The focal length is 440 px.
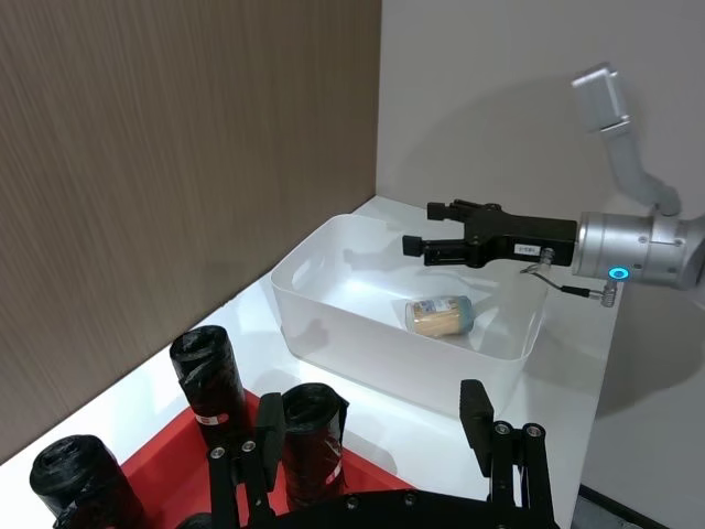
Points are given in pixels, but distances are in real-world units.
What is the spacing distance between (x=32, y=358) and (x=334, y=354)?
30.8cm

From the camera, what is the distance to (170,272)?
0.540m

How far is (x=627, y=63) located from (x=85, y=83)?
0.669 metres

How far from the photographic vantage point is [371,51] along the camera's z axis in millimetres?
756

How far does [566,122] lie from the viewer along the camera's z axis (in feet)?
2.210

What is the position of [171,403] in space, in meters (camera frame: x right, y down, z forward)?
(-0.216, 0.172, 0.509)

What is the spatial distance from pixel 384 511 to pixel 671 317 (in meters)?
0.786

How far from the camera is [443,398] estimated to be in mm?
463

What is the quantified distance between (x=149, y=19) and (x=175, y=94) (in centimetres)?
7.4

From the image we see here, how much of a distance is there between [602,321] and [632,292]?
176mm

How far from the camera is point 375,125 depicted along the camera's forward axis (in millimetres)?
842

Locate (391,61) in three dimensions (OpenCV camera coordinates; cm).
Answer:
(6.7, -35.6, 78.2)

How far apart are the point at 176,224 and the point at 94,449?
0.972 feet

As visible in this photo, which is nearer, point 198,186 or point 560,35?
point 198,186

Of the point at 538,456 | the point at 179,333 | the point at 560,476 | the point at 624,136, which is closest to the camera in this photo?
the point at 538,456

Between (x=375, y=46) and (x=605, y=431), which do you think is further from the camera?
(x=605, y=431)

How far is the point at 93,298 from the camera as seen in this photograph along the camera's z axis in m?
0.462

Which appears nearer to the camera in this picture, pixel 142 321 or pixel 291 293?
pixel 291 293

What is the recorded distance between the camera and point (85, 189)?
1.384 ft

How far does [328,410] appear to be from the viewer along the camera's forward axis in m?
0.302

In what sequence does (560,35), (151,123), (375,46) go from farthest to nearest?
1. (375,46)
2. (560,35)
3. (151,123)

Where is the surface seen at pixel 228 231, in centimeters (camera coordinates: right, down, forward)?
(-17.5, -3.6, 60.3)

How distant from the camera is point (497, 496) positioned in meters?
0.144
